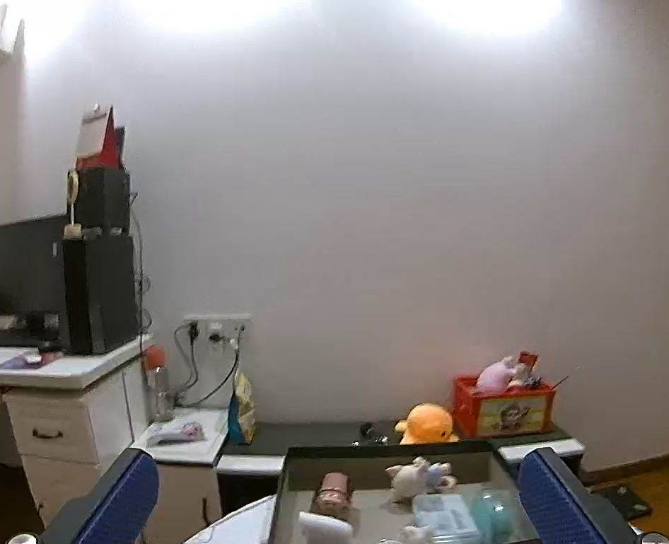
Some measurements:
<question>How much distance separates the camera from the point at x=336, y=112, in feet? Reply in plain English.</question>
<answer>About 4.8 feet.</answer>
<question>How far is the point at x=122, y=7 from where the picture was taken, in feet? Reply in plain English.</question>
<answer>It's about 4.7 feet away.</answer>
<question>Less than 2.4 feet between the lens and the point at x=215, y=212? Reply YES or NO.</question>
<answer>NO</answer>
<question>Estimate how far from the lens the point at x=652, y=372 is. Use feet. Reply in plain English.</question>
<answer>5.1 feet.</answer>
